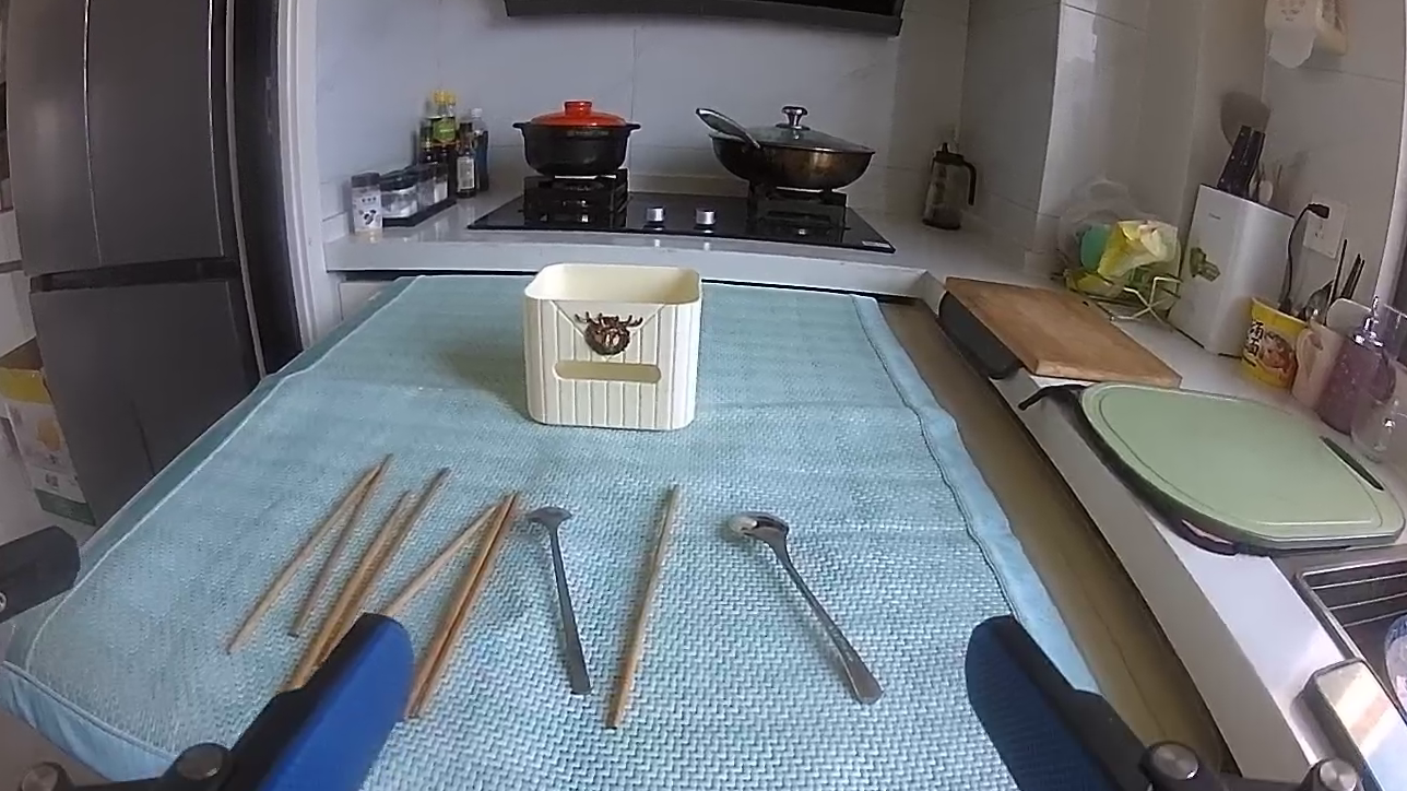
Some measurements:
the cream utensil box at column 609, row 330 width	15.5 cm
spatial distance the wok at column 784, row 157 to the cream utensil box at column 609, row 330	70.2 cm
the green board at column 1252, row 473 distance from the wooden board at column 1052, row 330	32.4 cm
